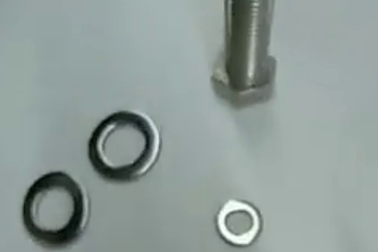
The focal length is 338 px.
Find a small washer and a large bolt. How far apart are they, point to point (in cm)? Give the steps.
Small washer: at (240, 220), depth ≈ 14.1 cm
Large bolt: at (245, 35), depth ≈ 13.0 cm
Gap across the image ≈ 7.6 cm
Depth gap = 14.1 - 13.0 = 1.1 cm
Distance = sqrt(gap across the image^2 + depth gap^2) = sqrt(7.6^2 + 1.1^2) = 7.7 cm
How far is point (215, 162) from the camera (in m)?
0.152
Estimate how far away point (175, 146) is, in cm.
15.6
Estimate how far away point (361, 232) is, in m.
0.137
